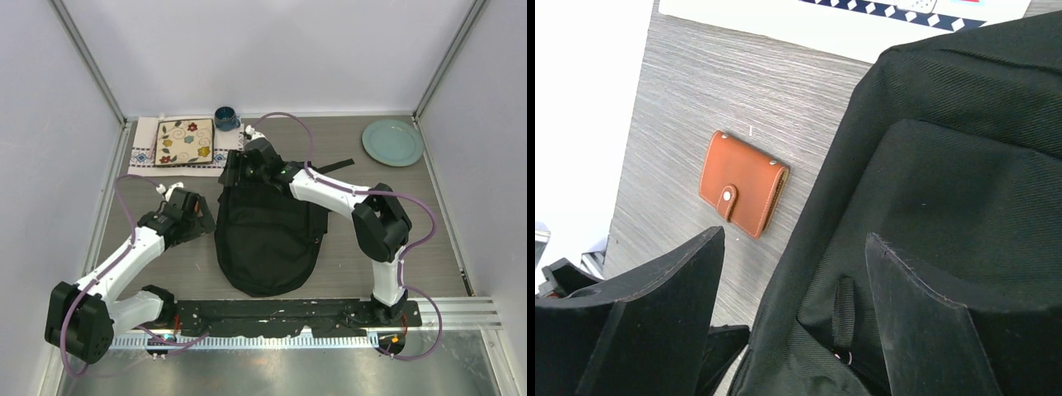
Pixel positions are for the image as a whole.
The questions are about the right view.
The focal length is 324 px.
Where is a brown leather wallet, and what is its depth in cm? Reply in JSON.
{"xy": [741, 183], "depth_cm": 33.1}
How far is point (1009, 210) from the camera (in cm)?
13.6
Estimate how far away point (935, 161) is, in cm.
14.9
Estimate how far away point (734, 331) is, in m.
0.241
